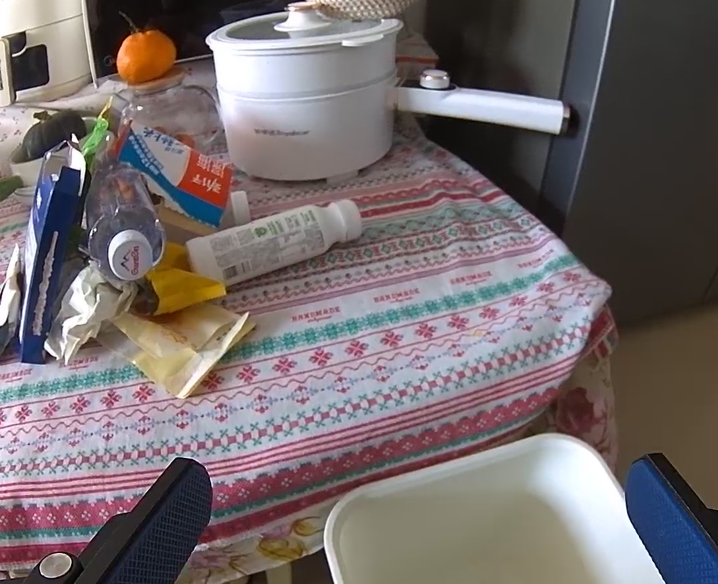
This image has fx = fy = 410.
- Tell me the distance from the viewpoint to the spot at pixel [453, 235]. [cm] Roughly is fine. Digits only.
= 45
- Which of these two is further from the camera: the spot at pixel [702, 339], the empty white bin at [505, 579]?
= spot at pixel [702, 339]
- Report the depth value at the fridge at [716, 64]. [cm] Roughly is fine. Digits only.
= 44
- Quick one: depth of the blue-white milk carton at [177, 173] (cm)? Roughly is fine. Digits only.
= 43
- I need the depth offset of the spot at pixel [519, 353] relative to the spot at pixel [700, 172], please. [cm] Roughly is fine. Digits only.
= -22
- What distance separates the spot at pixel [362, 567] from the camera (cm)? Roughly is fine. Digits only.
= 34
